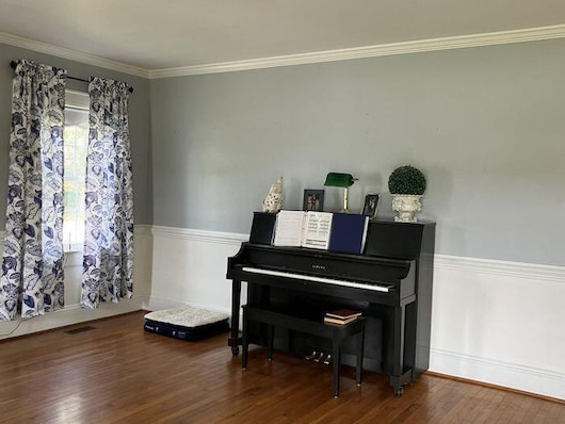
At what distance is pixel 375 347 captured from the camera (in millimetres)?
3757

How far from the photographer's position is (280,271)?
3880 mm

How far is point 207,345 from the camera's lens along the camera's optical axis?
437cm

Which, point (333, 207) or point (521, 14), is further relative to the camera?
point (333, 207)

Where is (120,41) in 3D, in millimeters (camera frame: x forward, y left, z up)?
(4199, 1277, 1354)

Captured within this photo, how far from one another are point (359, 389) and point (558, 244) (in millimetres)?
1602

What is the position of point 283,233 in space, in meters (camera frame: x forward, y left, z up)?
(4.05, 0.00, -0.17)

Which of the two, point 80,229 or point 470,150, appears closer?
point 470,150

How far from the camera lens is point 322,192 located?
416cm

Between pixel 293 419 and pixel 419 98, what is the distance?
2.39m

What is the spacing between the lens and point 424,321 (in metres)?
3.76

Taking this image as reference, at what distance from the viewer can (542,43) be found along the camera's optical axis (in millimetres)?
3461

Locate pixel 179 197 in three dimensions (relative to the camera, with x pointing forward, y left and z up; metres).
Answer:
(5.29, 1.02, 0.14)

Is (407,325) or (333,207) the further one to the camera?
(333,207)

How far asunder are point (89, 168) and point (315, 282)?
8.00ft

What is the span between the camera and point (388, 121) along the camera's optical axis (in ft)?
13.2

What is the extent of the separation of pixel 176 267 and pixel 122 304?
0.63 meters

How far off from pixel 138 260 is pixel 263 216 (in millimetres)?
1778

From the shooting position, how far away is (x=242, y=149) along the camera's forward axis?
15.9 feet

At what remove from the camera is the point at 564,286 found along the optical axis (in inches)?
134

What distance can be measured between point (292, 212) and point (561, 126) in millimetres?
1939
